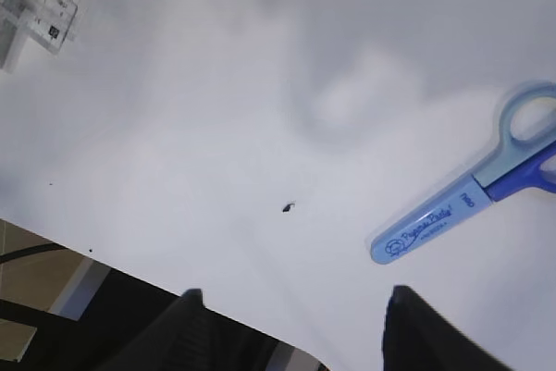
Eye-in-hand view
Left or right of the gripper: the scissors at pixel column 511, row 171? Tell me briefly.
Pretty sure it's right.
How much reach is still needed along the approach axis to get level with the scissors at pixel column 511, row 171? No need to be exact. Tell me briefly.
About 101 millimetres along the axis.
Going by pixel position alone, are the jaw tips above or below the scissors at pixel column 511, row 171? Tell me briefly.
The jaw tips appear below the scissors at pixel column 511, row 171 in the photo.
